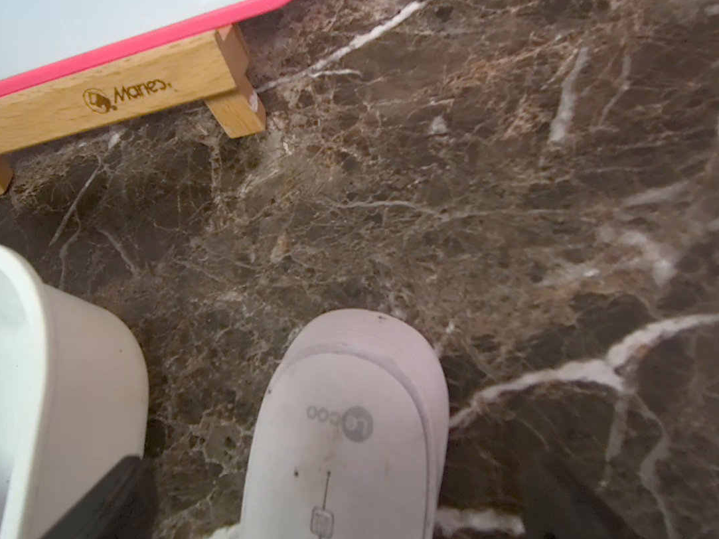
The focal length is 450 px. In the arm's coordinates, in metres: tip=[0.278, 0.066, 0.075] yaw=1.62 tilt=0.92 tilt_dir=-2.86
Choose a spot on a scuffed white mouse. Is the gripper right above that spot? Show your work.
Scuffed white mouse: at (348, 470)
Going straight down, the gripper lands at: (370, 473)
Error right in the picture ≈ -0.006 m
Error up in the picture ≈ 0.000 m
Picture right, in the arm's axes = (cos(yaw), sin(yaw)) = (cos(1.62), sin(1.62)) = (-0.049, 0.999)
Picture up, in the arm's axes = (-sin(yaw), cos(yaw)) = (-0.999, -0.049)
Move = error right · picture right + error up · picture up = -0.006 · (-0.049, 0.999) + 0.000 · (-0.999, -0.049) = (0.000, -0.006) m
Goal = tip + move = (0.278, 0.066) + (0.000, -0.006) = (0.278, 0.060) m
Distance to move = √(0.000² + (-0.006)²) = 0.006 m
Lined up (within 0.02 m)? 0.006 < 0.02, so yes
